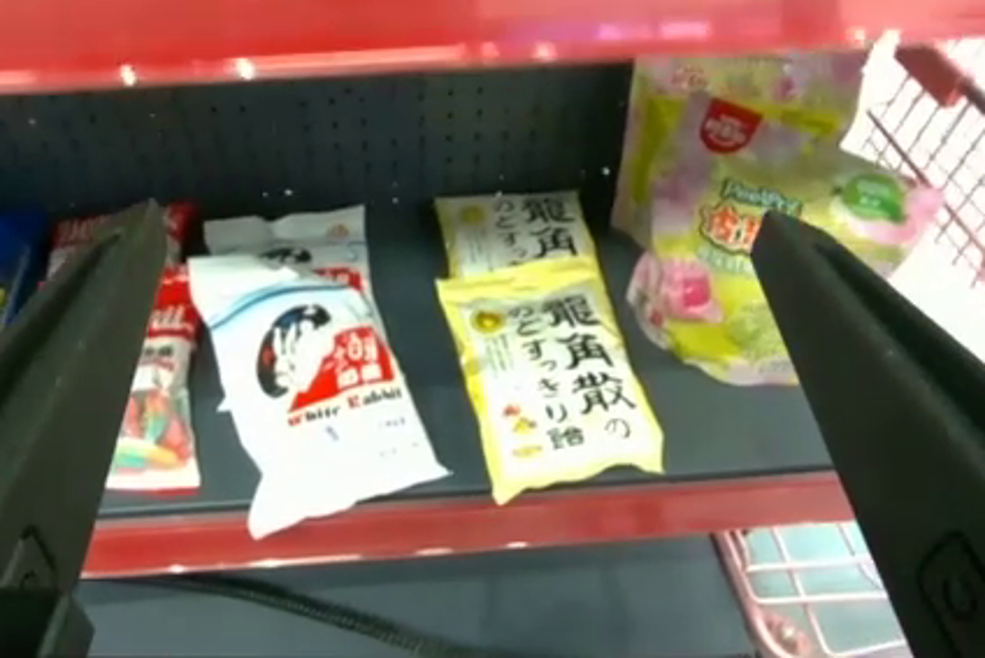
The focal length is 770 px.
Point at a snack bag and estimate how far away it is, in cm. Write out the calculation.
Location: (556, 391)
Edge pixels: (471, 398), (626, 356)
Size in the image = sqrt((626 - 471)^2 + (398 - 356)^2) = 161 px
Physical size ≈ 11.7 cm
Distance = focal length * physical size / size in the image = 770 * 11.7 / 161 = 56.0 cm
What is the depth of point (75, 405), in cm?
9.2
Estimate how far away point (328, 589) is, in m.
0.82
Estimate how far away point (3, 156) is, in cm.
61.0
